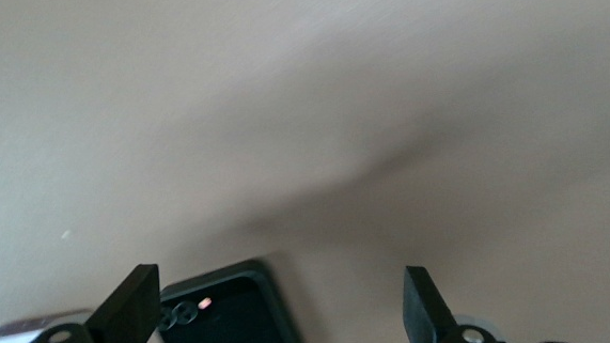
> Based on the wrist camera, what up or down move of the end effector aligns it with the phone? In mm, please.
Offset is 52 millimetres down.
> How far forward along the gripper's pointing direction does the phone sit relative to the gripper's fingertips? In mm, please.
I'd say 55 millimetres.
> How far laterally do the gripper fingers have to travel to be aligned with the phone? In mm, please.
35 millimetres left.
